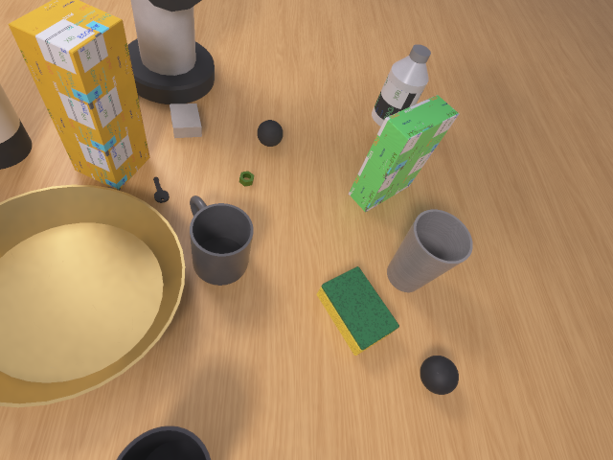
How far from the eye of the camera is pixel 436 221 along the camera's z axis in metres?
0.468

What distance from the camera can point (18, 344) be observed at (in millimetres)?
383

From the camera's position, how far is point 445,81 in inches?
31.62

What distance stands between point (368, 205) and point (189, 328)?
296mm

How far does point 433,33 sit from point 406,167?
1.841 feet

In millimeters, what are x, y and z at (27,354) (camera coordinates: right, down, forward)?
(-279, 124, 380)

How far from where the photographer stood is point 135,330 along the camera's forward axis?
413mm

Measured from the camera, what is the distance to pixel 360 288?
465 millimetres

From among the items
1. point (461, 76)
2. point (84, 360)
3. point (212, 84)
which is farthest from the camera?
point (461, 76)

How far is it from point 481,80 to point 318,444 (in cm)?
79.6

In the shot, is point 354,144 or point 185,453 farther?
point 354,144

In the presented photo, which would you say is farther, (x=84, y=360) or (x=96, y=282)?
(x=96, y=282)

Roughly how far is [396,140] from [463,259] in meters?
0.160

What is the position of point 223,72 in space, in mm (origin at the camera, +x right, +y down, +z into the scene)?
(-147, -279, 673)

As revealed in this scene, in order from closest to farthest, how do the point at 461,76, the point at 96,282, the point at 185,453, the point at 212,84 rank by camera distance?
the point at 185,453 → the point at 96,282 → the point at 212,84 → the point at 461,76

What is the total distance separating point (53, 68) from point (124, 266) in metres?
0.217

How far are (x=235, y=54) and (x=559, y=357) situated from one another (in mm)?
714

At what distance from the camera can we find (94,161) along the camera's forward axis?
1.535ft

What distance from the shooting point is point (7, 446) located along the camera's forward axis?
1.123ft

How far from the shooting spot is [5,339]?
382mm

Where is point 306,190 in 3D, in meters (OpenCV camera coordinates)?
(-0.001, -0.060, 0.570)

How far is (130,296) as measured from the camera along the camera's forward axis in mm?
430
